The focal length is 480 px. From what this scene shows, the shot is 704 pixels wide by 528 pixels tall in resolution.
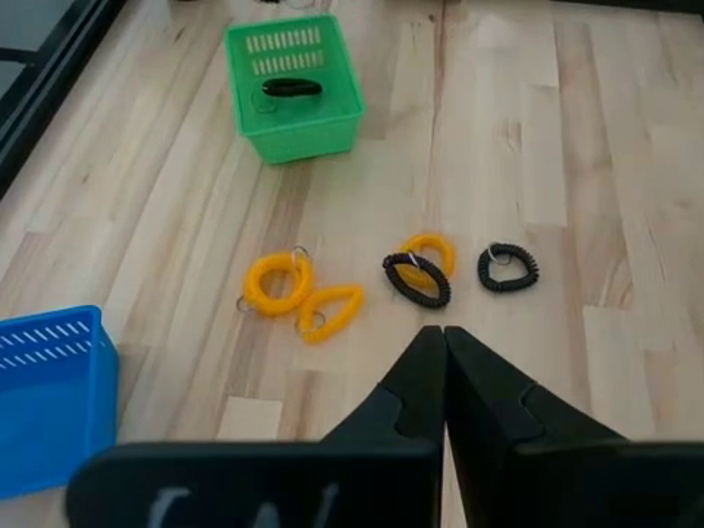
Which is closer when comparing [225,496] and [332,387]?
[225,496]

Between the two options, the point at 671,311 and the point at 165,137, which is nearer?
the point at 671,311

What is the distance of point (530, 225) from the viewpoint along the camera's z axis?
42.6cm

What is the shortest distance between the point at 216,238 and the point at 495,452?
0.40m

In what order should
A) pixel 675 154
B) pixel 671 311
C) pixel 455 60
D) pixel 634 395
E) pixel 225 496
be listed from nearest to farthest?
pixel 225 496 → pixel 634 395 → pixel 671 311 → pixel 675 154 → pixel 455 60

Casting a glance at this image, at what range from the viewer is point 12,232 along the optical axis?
45.0 centimetres

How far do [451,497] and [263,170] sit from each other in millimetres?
332

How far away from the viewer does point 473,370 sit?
0.258 feet

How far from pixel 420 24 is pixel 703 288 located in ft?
1.42

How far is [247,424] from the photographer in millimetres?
354

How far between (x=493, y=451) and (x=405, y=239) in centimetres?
36.6

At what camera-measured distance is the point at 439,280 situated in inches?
15.21

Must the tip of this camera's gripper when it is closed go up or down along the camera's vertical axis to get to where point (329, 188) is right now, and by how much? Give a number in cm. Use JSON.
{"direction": "up", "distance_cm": 9.2}

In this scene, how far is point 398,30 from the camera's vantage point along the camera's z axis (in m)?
0.57

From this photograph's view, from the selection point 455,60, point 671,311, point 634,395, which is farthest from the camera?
point 455,60

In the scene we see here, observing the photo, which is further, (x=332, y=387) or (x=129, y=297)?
(x=129, y=297)

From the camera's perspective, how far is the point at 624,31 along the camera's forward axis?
22.12 inches

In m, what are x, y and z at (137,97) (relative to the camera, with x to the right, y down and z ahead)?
(-0.228, -0.178, 0.533)

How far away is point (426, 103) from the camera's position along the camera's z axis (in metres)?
0.51

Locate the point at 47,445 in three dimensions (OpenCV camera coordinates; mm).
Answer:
(-215, 129, 358)

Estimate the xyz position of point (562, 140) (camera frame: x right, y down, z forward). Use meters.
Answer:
(0.220, -0.130, 0.476)

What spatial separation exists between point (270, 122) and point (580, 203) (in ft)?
1.05

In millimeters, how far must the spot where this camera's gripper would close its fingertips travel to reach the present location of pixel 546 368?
290

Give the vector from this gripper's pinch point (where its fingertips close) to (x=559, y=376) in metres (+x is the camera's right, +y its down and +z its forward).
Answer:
(0.141, 0.068, 0.248)

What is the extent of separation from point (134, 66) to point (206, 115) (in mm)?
120

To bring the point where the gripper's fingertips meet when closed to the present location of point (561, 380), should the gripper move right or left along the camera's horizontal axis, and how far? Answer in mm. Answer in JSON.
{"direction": "right", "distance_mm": 141}

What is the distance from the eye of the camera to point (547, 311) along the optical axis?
0.38m
